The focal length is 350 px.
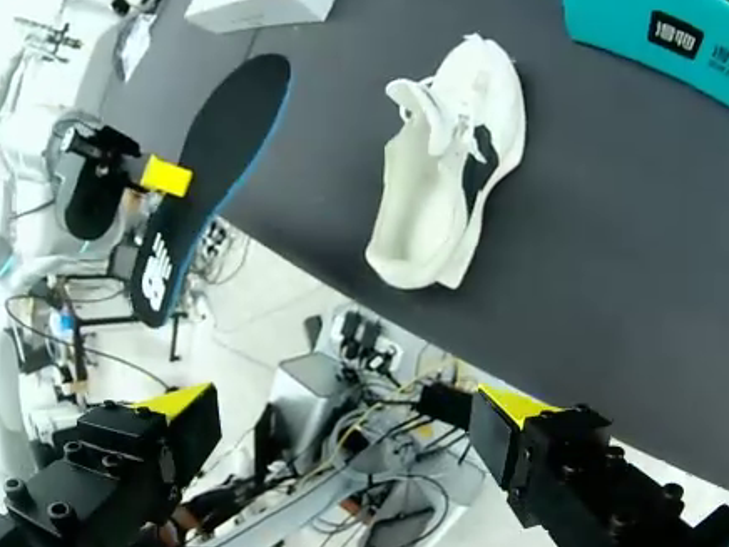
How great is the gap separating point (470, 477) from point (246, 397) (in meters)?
1.25

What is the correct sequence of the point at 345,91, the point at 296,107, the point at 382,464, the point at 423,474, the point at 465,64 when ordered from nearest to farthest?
the point at 465,64
the point at 345,91
the point at 296,107
the point at 423,474
the point at 382,464

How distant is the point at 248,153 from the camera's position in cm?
24.1

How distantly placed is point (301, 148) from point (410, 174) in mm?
254

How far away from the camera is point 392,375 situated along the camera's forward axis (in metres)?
1.14

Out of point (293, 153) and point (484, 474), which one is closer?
point (293, 153)

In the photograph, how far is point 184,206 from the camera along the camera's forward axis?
0.827 feet

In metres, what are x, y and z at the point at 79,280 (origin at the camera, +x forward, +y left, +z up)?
(1.801, 1.891, -0.057)

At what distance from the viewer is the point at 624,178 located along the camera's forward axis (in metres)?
0.29

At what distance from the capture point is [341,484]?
3.021 feet

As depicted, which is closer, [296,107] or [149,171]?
[149,171]

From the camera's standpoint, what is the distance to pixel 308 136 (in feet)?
1.65

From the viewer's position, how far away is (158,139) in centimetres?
78.9

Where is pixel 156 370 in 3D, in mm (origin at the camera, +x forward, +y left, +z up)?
(2294, 1573, -751)

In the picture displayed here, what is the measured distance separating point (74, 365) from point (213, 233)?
1128mm

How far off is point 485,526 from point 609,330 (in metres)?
1.22

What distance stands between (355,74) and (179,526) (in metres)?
1.26

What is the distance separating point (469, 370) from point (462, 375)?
0.03 m

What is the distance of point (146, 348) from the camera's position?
2.38m

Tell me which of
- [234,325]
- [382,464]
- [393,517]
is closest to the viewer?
[393,517]

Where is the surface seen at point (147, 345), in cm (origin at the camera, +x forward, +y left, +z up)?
(235.7, 167.9, -57.3)

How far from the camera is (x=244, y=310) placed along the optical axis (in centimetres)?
170.3

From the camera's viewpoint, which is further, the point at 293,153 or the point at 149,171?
the point at 293,153
